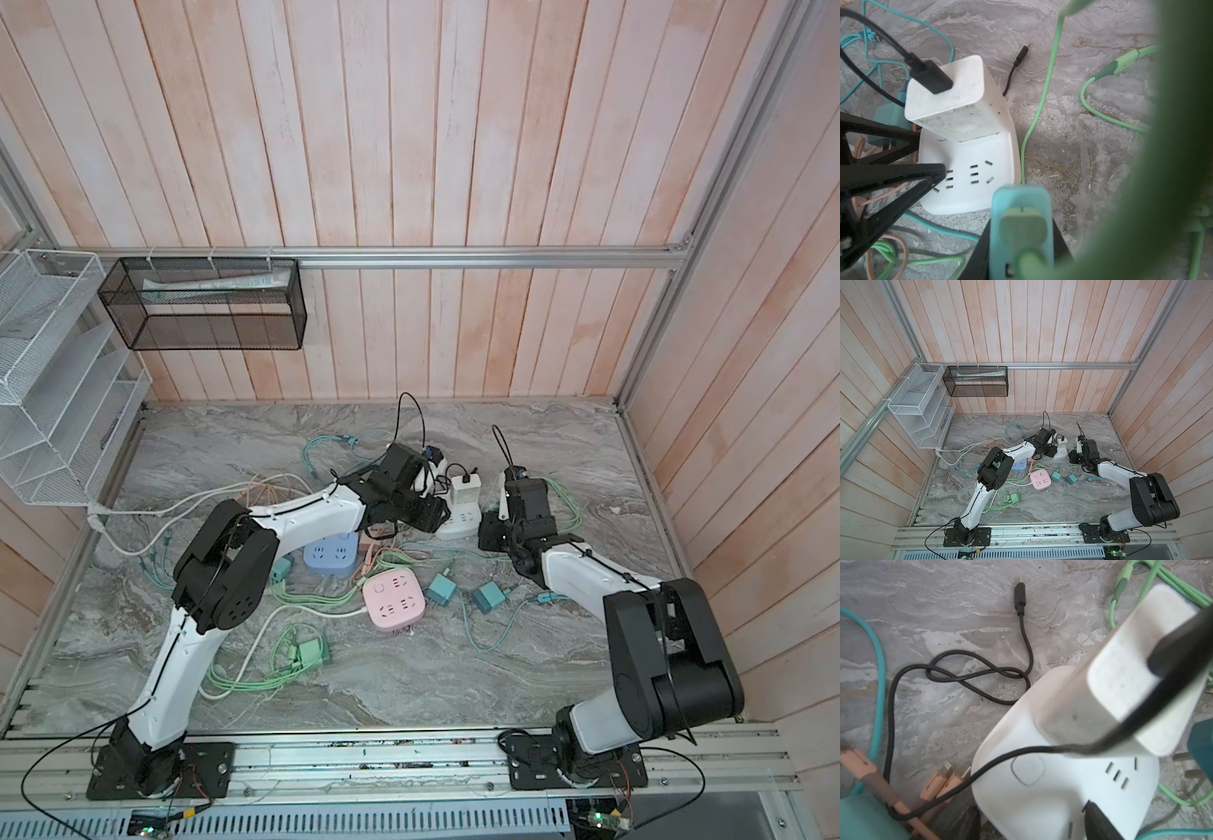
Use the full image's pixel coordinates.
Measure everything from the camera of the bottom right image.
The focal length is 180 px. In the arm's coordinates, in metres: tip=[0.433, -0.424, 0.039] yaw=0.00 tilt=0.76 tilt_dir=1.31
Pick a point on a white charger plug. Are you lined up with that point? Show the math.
White charger plug: at (1114, 683)
Spot straight below the gripper: (1030, 815)
Error right in the picture ≈ 0.009 m
Error up in the picture ≈ 0.044 m
Picture right, in the arm's axes = (cos(yaw), sin(yaw)) = (cos(0.00), sin(0.00)) = (1.000, 0.000)
Picture up, in the arm's axes = (-sin(yaw), cos(yaw)) = (0.000, 1.000)
Move = error right * picture right + error up * picture up = 0.009 * (1.000, 0.000) + 0.044 * (0.000, 1.000) = (0.009, 0.044) m
Goal = tip + move = (0.433, -0.424) + (0.009, 0.044) = (0.442, -0.380) m
Length of the move = sqrt(0.009^2 + 0.044^2) = 0.045 m
Lined up (within 0.02 m)? 0.045 >= 0.02, so no
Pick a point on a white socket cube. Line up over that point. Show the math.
White socket cube: at (1057, 796)
Spot straight below the gripper: (1030, 815)
Error right in the picture ≈ 0.014 m
Error up in the picture ≈ 0.008 m
Picture right, in the arm's axes = (cos(yaw), sin(yaw)) = (cos(0.00), sin(0.00)) = (1.000, 0.000)
Picture up, in the arm's axes = (-sin(yaw), cos(yaw)) = (0.000, 1.000)
Move = error right * picture right + error up * picture up = 0.014 * (1.000, 0.000) + 0.008 * (0.000, 1.000) = (0.014, 0.008) m
Goal = tip + move = (0.433, -0.424) + (0.014, 0.008) = (0.447, -0.416) m
Length of the move = sqrt(0.014^2 + 0.008^2) = 0.016 m
Lined up to begin with (within 0.02 m)? 0.016 < 0.02, so yes
